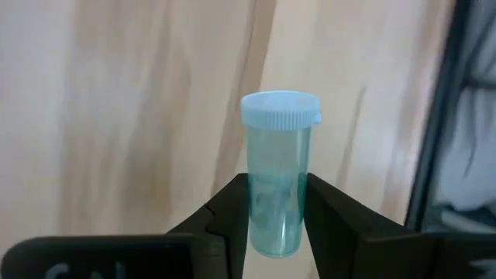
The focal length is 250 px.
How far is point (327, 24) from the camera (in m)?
0.161
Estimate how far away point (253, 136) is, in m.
0.089
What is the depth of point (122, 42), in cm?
13.7
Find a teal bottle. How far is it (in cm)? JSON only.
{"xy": [277, 170], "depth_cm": 9.0}
